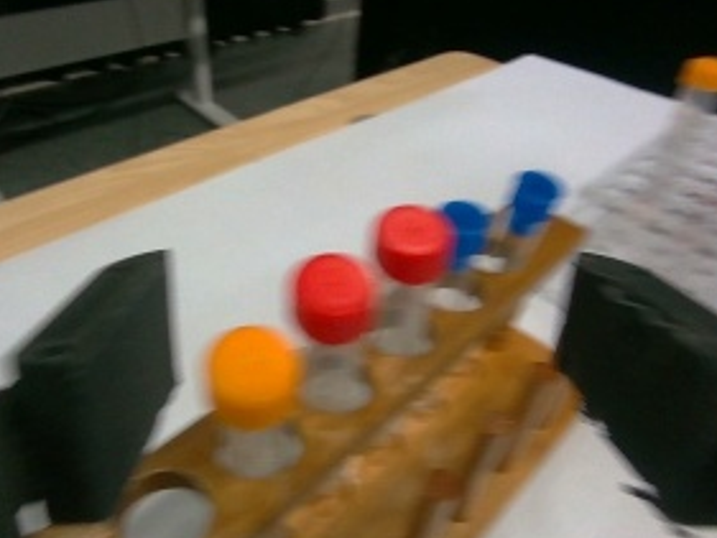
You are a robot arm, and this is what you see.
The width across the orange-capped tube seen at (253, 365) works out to 2 cm.
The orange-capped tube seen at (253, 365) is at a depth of 12 cm.
